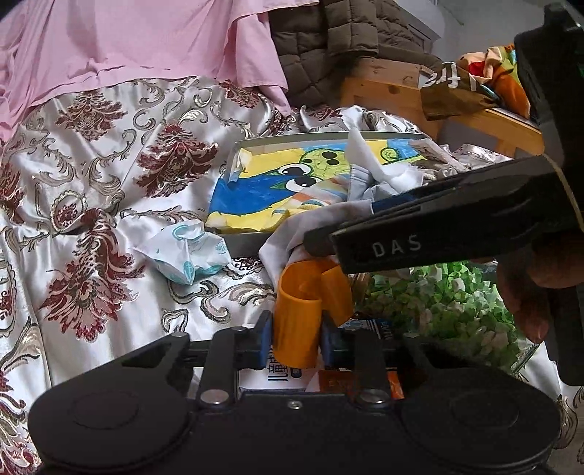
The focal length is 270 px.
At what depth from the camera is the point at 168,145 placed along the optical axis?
0.384 metres

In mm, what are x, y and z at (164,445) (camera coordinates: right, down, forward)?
(-27, 39, 41)

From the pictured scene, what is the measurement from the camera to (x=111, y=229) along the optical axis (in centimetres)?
24.1

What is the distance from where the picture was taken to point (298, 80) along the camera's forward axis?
2.143ft

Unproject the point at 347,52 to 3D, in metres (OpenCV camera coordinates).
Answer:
(0.132, -0.510, 0.553)

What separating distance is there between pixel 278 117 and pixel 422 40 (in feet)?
6.204

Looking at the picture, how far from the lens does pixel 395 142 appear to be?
45.3 cm

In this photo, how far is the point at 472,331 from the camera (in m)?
0.161

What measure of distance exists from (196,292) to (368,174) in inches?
8.08

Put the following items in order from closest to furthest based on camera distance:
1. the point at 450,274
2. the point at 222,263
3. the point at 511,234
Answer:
the point at 511,234
the point at 450,274
the point at 222,263

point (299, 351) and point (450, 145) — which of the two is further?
point (450, 145)

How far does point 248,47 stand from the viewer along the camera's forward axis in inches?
22.37

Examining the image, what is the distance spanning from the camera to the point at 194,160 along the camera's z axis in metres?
0.425

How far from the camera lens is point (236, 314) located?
204mm

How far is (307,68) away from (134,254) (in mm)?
666

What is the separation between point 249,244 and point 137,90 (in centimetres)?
49.7

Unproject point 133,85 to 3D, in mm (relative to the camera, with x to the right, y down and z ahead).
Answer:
(-364, -377, 449)

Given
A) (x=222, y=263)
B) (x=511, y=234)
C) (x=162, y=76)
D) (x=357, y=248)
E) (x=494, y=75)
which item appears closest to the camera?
(x=511, y=234)

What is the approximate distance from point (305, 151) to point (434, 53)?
2232 millimetres

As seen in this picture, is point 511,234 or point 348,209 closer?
point 511,234

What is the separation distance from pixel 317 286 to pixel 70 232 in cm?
31.6

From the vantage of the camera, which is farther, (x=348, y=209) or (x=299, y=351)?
(x=348, y=209)

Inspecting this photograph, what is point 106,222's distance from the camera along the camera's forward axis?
0.788ft
